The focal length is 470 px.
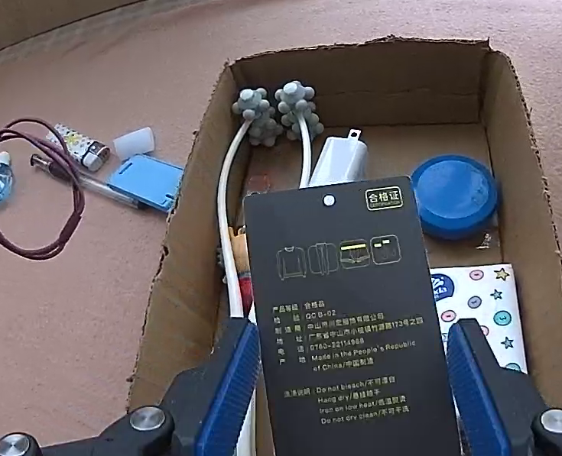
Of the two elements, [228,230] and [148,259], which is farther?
[148,259]

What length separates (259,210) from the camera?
0.136 metres

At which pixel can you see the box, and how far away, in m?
(181, 244), 0.230 m

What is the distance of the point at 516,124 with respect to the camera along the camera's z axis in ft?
0.710

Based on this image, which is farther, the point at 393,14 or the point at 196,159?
the point at 393,14

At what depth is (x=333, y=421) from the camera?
117mm

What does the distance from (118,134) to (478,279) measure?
0.978ft

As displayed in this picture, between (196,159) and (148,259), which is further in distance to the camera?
(148,259)

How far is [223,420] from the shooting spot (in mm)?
88

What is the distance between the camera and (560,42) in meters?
0.311

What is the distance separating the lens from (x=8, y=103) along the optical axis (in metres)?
0.457

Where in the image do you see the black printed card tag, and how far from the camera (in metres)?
(342, 274), 0.128 metres

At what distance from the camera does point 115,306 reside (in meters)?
0.285

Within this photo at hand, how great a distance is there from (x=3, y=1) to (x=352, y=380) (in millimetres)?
637

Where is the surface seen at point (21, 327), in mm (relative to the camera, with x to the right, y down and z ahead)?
(-187, 71, 295)

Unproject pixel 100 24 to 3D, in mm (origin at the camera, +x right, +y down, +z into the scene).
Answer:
(-221, -234, 492)

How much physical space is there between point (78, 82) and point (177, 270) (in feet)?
1.010

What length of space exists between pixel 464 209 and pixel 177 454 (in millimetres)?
203

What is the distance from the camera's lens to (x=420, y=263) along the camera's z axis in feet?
0.409
